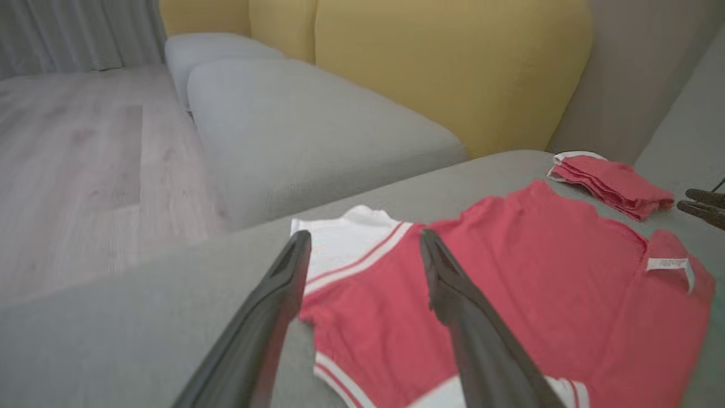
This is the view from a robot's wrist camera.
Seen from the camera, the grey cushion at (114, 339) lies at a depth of 215 mm.
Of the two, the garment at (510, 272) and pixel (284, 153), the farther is pixel (284, 153).
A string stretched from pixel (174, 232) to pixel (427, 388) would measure 889 mm.
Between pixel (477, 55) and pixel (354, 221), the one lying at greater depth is pixel (477, 55).
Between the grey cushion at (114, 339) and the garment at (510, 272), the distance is 361 mm.
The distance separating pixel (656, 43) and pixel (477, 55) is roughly 414 mm.
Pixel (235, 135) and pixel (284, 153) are 168 mm apart.
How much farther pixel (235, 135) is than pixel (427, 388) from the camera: 426 mm.
